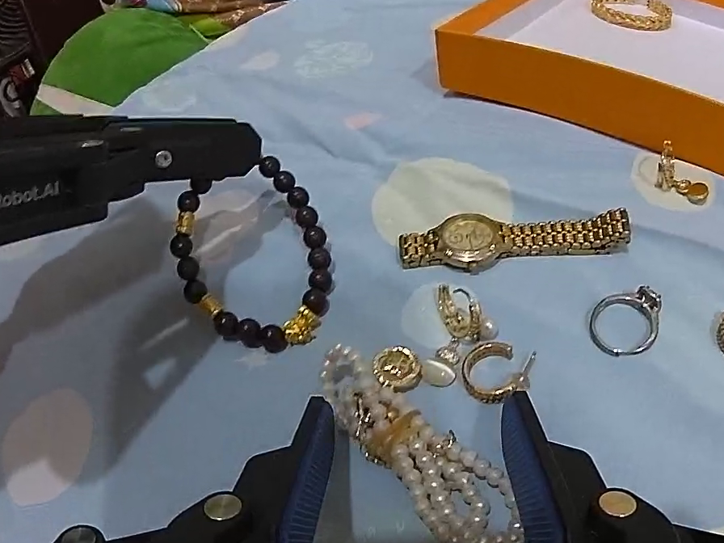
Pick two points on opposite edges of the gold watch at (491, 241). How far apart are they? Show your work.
Real size ~ 7.7 cm
Opposite edges: (398, 245), (630, 237)
Apparent size = sqrt((630 - 398)**2 + (245 - 237)**2) = 232 px
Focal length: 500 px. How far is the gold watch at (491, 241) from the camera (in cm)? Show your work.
Distance = focal length * real size / apparent size = 500 * 7.7 / 232 = 16.6 cm
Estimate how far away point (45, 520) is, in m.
0.115
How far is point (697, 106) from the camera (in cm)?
16.0
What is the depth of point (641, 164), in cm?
18.1
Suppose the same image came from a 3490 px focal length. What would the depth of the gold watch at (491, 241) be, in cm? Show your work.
Distance = focal length * real size / apparent size = 3490 * 7.7 / 232 = 115.8 cm
